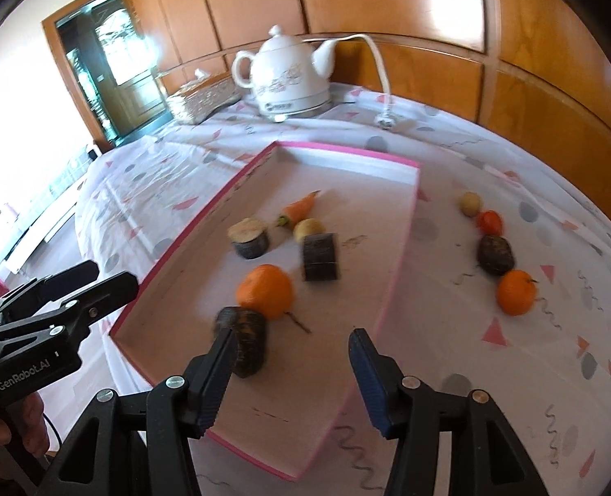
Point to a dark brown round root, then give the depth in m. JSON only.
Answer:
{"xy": [246, 341], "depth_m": 0.135}

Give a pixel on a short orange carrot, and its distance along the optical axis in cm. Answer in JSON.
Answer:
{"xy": [300, 207], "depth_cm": 23.4}

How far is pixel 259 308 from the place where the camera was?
0.16 m

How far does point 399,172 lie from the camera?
0.26 meters

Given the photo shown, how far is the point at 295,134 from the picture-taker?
0.34 metres

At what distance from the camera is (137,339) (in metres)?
0.18

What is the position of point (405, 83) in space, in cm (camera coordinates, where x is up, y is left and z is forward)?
(30.9, -19.0, 36.9)

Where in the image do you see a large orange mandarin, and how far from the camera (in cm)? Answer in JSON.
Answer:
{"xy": [264, 292], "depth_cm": 15.9}

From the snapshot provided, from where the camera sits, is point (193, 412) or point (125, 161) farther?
point (125, 161)

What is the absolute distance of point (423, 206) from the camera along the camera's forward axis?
0.25m

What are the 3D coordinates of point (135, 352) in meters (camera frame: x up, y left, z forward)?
(-0.090, 0.149, 0.169)

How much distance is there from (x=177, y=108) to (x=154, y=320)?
1.928 ft

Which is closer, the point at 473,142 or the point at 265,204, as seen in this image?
the point at 265,204

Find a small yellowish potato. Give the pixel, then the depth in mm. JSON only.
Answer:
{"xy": [308, 228], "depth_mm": 207}

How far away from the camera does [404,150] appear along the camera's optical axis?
287mm

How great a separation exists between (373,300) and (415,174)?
0.494 ft

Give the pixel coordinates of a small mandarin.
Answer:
(516, 292)

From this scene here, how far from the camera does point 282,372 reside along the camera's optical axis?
0.16 m

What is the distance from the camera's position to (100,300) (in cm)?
9.6

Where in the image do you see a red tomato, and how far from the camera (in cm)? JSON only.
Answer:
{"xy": [490, 222], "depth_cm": 20.2}

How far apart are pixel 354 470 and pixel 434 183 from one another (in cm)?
29.6

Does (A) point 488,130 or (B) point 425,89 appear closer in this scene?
(A) point 488,130
